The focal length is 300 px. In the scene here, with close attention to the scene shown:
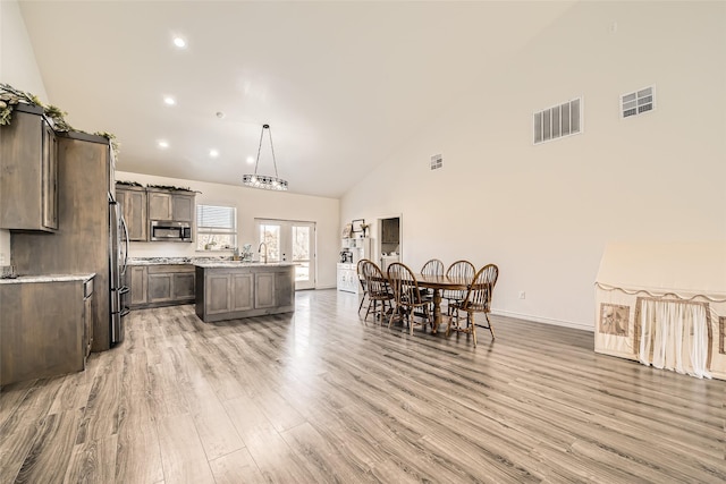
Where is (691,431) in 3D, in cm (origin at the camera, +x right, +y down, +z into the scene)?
(217, 125, 198)

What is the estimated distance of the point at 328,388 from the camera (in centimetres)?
259

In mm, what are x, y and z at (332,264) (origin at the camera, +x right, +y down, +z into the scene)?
(-946, 714, 9414)

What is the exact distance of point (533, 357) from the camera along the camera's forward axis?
3.32 m

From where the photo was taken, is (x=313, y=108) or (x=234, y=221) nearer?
(x=313, y=108)

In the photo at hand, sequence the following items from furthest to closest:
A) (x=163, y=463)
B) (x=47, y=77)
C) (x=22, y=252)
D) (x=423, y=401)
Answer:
(x=47, y=77) → (x=22, y=252) → (x=423, y=401) → (x=163, y=463)

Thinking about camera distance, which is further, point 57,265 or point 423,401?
point 57,265

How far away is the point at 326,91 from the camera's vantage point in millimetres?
5090

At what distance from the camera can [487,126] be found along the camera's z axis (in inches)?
220

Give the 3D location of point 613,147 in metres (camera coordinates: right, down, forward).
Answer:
(3.51, -1.32, 4.20)

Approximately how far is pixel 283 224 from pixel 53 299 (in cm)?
586

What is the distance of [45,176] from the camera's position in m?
2.93

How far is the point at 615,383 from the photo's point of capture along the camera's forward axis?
2.69m

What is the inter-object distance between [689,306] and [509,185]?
2.88 m

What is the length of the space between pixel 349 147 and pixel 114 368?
568cm

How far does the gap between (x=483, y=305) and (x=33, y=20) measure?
649 cm

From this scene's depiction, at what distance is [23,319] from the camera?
2.69 m

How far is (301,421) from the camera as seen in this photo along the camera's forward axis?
2092 millimetres

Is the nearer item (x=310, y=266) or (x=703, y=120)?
(x=703, y=120)

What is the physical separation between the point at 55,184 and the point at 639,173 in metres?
7.03

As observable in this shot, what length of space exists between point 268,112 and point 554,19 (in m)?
4.85

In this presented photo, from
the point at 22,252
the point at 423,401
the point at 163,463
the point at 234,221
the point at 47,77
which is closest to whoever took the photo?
the point at 163,463

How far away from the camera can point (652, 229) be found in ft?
12.7
